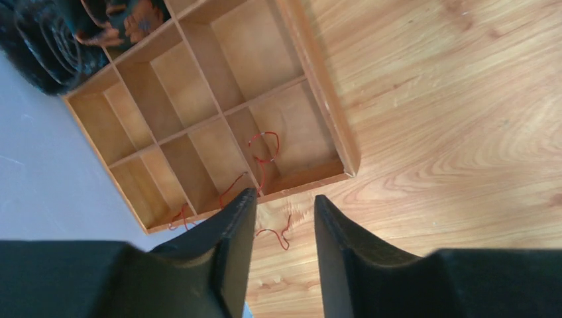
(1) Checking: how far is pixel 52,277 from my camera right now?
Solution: Approximately 32 millimeters.
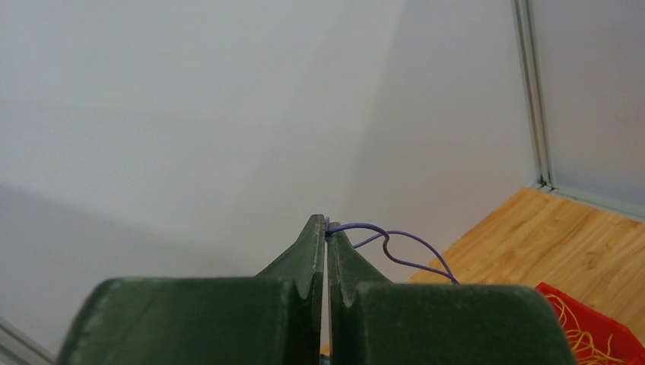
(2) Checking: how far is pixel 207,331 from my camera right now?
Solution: Approximately 31 millimeters.
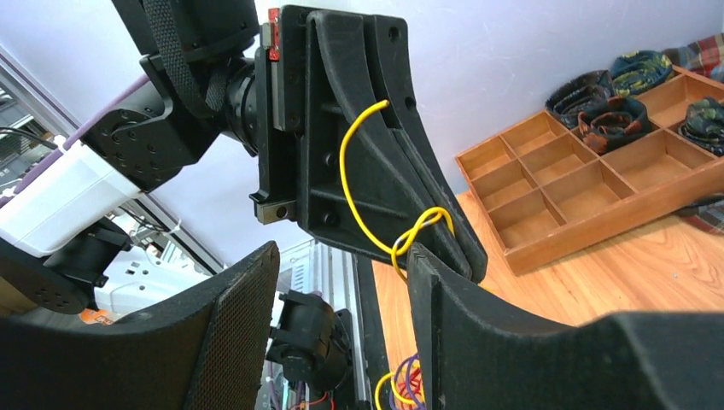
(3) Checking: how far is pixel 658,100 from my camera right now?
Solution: Approximately 538 millimeters.
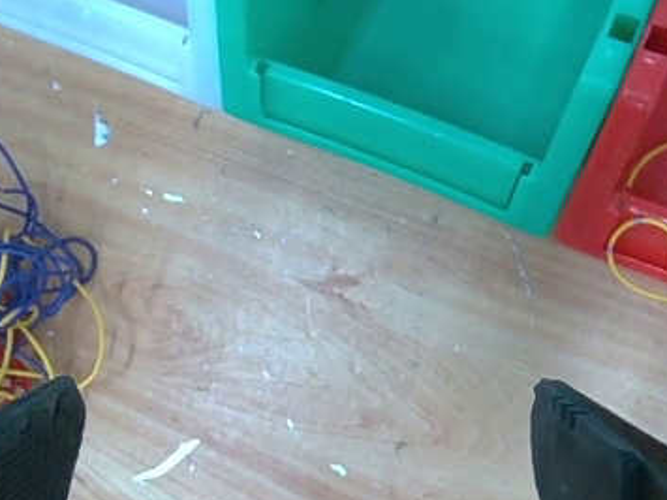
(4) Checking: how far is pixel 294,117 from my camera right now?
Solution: Approximately 277 millimeters.
